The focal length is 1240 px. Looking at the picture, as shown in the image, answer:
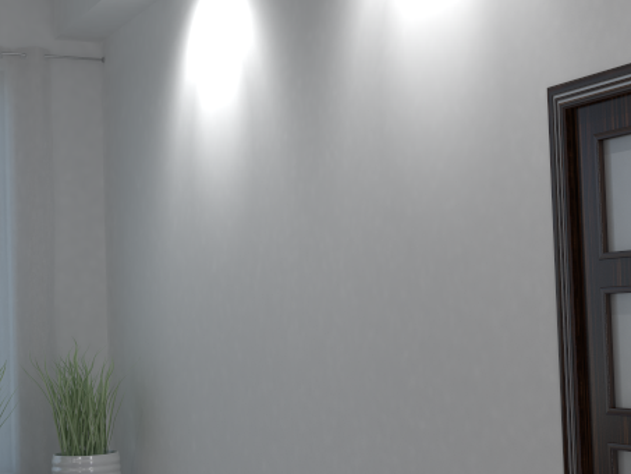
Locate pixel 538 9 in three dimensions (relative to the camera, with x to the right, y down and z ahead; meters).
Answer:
(0.69, -0.71, 3.86)

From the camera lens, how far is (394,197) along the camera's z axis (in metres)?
4.64

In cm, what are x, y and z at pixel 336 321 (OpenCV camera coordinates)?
(9, 35, 505)

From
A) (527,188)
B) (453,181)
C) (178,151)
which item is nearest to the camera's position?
(527,188)

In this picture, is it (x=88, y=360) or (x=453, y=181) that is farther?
(x=88, y=360)

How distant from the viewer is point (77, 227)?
7.80 metres

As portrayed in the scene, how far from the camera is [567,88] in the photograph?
3.71 metres

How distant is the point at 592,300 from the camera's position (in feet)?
12.0

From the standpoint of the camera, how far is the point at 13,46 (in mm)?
7701

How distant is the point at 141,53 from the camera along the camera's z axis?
7234 millimetres

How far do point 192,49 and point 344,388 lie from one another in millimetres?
2320

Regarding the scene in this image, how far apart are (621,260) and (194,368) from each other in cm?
337

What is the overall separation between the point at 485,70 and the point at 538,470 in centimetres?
131

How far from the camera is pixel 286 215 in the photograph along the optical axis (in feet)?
18.0

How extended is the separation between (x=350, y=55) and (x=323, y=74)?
0.24 m

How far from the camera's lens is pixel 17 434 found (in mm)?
7499

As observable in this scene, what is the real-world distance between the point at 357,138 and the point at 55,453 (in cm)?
324

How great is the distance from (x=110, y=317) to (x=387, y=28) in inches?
145

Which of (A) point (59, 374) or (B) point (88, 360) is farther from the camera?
(B) point (88, 360)

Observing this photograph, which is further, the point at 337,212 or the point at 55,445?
the point at 55,445

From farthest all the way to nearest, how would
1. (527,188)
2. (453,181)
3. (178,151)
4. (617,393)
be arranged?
(178,151)
(453,181)
(527,188)
(617,393)

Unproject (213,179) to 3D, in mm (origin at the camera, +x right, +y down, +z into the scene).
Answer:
(-513, -291, 6234)

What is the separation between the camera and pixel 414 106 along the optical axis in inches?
178
